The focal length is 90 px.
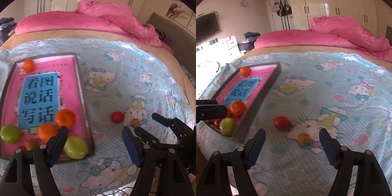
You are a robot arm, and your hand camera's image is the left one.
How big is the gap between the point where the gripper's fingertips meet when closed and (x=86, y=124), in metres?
0.063

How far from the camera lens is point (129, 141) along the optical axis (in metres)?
0.085

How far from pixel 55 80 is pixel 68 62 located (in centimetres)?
8.2

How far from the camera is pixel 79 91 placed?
0.769ft

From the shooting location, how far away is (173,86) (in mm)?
405

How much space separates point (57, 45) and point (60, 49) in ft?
0.137

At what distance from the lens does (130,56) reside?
0.424m

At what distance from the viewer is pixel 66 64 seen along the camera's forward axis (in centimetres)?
27.4

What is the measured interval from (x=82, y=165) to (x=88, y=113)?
0.366 feet

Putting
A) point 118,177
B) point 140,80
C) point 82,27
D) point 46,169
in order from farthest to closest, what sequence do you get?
point 82,27 → point 140,80 → point 118,177 → point 46,169

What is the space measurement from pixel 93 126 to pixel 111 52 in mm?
350

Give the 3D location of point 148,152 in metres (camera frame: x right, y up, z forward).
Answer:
(0.045, -0.047, 0.063)

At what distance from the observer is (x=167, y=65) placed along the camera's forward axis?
0.547 meters

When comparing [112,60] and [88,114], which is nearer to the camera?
[88,114]

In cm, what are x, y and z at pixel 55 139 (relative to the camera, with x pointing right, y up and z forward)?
(-4.3, -4.2, 8.0)

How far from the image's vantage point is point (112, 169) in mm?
156

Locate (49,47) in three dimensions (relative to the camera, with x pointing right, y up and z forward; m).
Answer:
(-0.209, 0.224, 0.323)

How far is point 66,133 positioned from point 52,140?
0.091 feet

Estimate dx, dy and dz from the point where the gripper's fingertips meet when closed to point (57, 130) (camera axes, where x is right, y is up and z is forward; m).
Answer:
(-0.073, -0.018, 0.025)

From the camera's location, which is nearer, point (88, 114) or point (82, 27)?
point (88, 114)

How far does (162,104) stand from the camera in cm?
29.0

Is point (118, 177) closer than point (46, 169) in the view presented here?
No

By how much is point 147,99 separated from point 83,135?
243mm

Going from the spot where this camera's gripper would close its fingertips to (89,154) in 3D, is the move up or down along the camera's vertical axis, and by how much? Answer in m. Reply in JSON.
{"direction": "down", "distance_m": 0.058}

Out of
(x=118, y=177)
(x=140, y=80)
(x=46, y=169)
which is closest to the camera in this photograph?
(x=46, y=169)

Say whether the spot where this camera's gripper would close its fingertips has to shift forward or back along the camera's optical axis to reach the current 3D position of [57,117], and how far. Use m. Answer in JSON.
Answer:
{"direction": "forward", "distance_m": 0.030}

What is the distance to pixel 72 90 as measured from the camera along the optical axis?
233 millimetres
